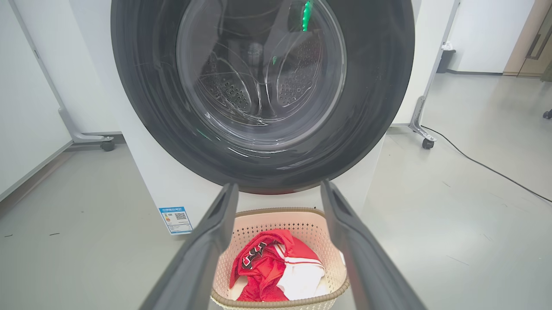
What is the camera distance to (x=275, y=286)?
18.15 inches

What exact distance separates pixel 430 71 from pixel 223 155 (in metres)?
1.16

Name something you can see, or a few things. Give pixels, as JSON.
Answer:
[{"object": "washing machine", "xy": [164, 185]}, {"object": "cream basket", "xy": [258, 221]}]

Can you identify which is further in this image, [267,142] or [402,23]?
[267,142]

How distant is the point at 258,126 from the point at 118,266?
463 mm

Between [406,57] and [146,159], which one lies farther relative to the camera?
[146,159]

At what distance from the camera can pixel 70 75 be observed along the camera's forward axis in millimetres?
891

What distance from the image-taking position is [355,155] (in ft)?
1.37

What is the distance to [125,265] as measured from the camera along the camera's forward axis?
483 millimetres

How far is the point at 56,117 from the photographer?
3.075 ft

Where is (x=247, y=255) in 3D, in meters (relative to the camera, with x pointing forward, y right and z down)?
(0.502, -0.068, 0.217)

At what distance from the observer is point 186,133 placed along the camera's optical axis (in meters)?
0.44

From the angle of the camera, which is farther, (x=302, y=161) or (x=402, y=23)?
(x=302, y=161)

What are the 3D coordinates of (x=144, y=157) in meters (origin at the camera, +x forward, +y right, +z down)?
(0.499, -0.315, -0.017)

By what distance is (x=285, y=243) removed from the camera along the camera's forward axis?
491mm

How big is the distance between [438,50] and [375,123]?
983mm

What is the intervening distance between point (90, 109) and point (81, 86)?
4.23 inches

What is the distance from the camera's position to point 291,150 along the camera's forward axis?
0.46 metres
